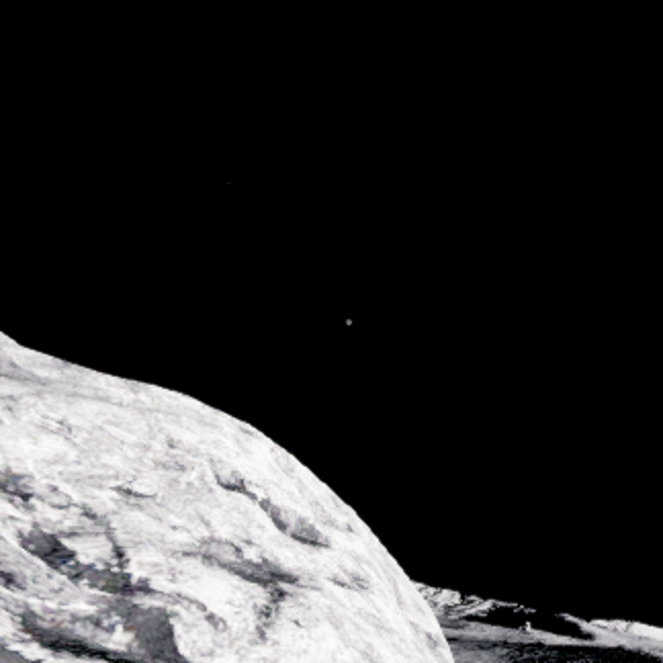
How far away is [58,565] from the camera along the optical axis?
400 centimetres

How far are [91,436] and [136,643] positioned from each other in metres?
2.21

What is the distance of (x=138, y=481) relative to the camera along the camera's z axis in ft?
17.5

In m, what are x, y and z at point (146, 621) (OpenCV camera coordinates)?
(-1.05, 1.73, 3.84)

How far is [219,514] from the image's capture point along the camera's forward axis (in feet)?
18.1

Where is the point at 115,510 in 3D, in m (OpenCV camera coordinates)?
(-1.48, 1.33, 4.81)

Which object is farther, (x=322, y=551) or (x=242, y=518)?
(x=322, y=551)

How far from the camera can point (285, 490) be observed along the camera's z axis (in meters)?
6.75

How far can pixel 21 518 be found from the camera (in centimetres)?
425

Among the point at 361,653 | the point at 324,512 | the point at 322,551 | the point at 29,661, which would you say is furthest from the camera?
the point at 324,512

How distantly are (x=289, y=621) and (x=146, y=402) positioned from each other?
292 cm

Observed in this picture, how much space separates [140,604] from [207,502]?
165cm

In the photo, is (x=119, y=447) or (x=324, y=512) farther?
(x=324, y=512)

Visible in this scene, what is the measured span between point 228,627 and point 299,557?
1670 millimetres

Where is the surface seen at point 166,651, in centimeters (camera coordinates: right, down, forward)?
(-93, 188, 374)

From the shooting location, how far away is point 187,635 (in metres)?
3.91

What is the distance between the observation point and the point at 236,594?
4445 mm

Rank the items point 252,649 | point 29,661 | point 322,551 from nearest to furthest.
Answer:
point 29,661
point 252,649
point 322,551

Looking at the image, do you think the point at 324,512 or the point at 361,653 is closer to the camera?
the point at 361,653

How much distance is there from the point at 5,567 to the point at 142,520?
1212 mm

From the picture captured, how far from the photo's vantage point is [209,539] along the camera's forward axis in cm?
511

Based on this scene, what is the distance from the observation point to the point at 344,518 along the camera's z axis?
7.42 metres

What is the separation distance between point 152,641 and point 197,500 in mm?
1822
